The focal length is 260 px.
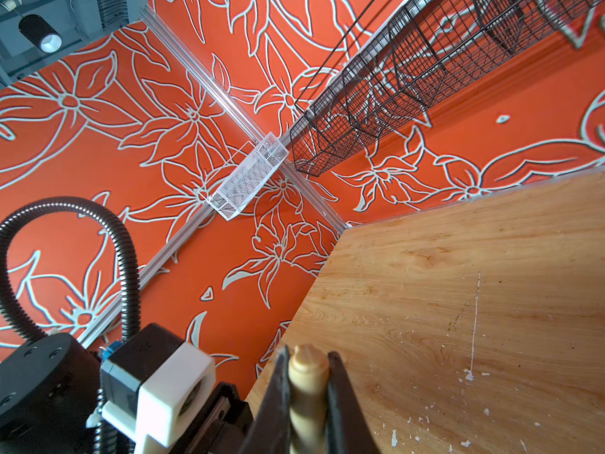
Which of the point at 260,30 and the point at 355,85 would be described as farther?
the point at 260,30

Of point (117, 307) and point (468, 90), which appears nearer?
point (468, 90)

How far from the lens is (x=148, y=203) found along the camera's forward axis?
0.74 metres

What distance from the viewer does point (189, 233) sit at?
30.02 inches

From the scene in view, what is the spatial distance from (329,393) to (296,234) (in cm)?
87.8

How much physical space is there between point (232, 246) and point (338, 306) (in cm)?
37.6

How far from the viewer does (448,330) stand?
426mm

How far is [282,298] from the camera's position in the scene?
89.0 cm

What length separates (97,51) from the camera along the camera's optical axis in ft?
2.39

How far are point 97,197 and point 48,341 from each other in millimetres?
629

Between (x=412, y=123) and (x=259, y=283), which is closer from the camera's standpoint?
(x=412, y=123)

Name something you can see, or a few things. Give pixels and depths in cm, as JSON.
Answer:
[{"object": "beige pen cap", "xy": [308, 378], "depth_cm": 7.7}]

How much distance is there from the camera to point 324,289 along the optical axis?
823 millimetres

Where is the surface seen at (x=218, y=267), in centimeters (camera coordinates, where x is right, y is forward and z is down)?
(-25.8, 80.2, 11.6)

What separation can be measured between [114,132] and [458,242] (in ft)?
3.01

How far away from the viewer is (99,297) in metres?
0.66

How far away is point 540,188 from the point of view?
46.7cm

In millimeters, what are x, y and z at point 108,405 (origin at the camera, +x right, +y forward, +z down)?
(-94, 128, 81)
